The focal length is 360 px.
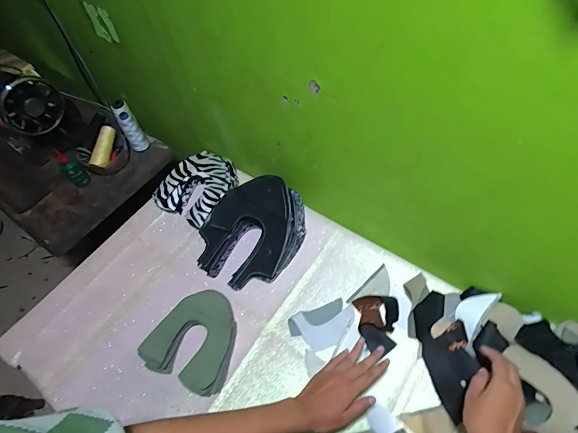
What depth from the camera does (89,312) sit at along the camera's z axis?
29.65 inches

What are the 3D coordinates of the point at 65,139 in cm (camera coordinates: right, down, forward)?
(-62.3, -21.6, 100.2)

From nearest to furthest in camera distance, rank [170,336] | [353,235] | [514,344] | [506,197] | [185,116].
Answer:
[506,197] → [514,344] → [170,336] → [353,235] → [185,116]

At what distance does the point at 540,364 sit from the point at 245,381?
1.608 ft

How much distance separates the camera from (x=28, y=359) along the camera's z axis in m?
0.710

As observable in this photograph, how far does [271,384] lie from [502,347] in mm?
402

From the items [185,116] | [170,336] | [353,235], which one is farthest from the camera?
[185,116]

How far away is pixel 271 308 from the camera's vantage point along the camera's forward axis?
0.721 meters

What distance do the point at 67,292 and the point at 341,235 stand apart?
24.00 inches

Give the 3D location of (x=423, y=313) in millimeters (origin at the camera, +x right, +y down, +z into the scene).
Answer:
(247, 178, 663)

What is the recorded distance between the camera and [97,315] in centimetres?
74.7

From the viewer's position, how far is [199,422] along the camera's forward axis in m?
0.433

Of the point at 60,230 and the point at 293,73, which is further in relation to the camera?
the point at 60,230

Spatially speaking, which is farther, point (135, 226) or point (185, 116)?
point (185, 116)

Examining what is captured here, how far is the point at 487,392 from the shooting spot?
0.462 meters

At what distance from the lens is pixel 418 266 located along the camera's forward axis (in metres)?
0.728

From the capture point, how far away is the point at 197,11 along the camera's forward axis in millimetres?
625

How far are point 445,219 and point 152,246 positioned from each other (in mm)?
626

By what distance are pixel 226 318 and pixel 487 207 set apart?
0.494 metres

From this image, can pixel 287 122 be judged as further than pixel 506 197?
Yes

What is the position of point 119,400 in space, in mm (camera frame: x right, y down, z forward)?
(-308, 334, 655)

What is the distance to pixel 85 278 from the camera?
31.77 inches

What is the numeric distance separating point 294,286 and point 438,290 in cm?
27.9
